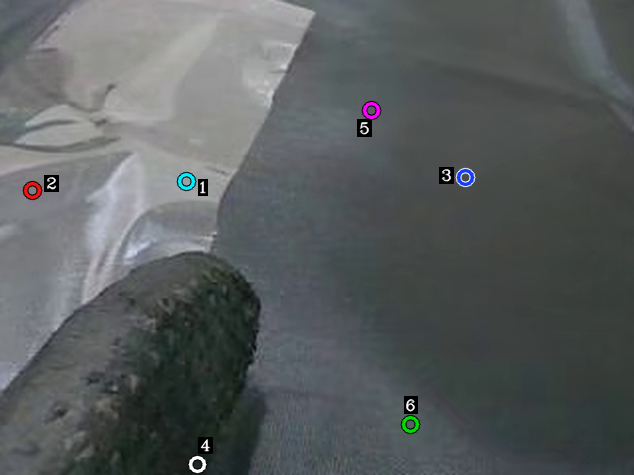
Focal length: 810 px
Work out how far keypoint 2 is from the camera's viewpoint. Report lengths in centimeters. 18.0 cm
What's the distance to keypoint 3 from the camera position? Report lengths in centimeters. 19.4 cm
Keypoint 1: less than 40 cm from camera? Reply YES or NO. YES
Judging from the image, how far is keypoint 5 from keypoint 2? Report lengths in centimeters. 8.6 cm
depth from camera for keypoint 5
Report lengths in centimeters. 21.7 cm
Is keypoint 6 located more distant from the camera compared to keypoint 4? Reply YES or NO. YES
